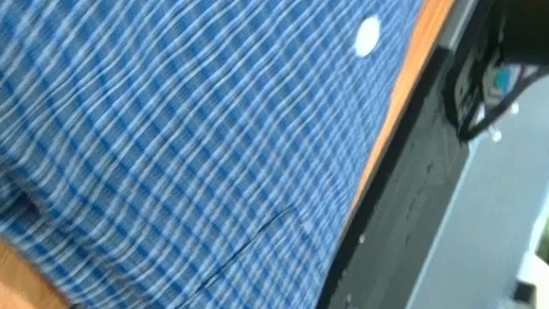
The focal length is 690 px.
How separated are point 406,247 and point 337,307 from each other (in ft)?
0.329

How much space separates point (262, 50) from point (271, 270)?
0.237 feet

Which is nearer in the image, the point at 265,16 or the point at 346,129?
the point at 265,16

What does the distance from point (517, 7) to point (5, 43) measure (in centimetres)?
46.6

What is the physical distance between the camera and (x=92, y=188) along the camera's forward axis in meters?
0.159

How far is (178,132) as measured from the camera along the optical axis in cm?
17.9

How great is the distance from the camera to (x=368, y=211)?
1.394ft

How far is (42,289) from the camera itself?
0.659ft

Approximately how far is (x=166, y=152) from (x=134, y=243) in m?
0.025

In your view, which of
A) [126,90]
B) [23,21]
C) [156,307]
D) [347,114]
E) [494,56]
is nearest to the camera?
[23,21]

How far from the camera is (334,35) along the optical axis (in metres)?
0.236

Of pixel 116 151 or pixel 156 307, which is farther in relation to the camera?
pixel 156 307

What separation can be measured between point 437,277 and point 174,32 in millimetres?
444

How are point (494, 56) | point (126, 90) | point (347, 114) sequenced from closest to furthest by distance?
1. point (126, 90)
2. point (347, 114)
3. point (494, 56)

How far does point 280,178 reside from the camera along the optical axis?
8.78 inches

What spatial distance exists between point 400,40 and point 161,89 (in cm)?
14.9

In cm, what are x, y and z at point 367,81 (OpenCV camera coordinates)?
(3.4, -2.7, 26.8)

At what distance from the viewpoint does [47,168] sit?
0.484ft

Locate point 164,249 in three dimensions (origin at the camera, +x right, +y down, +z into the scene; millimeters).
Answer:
(-30, 25, 182)

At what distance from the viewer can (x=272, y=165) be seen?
21.8cm

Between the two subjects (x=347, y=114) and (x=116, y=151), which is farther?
(x=347, y=114)

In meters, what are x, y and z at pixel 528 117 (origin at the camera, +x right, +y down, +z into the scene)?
(0.266, -0.037, 0.760)

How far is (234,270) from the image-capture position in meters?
0.210
